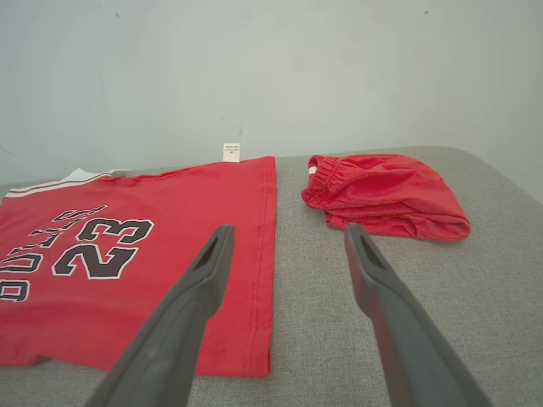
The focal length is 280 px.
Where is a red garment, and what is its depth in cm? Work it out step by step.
Pixel: (382, 191)
Endpoints: (306, 186), (457, 201)
Apparent size = √((457 − 306)² + (201 − 186)²) = 152 px
Actual size ≈ 15.9 cm
Distance = focal length × actual size / apparent size = 280 × 15.9 / 152 = 29.3 cm
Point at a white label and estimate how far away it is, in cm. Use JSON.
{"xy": [232, 147], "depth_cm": 41.8}
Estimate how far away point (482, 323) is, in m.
0.208
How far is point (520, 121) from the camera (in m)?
0.608
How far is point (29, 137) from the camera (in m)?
0.600
